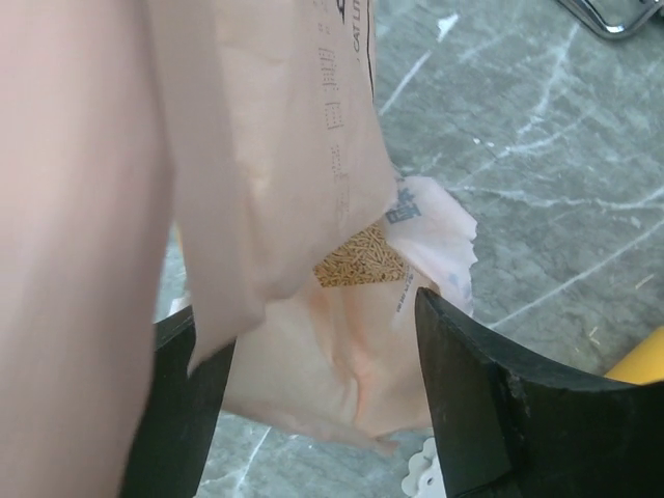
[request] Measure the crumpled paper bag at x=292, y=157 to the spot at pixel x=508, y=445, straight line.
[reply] 0.074 m
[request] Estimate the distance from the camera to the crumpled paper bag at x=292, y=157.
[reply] 0.099 m
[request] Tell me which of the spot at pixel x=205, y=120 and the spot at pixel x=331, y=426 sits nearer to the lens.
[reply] The spot at pixel x=205, y=120
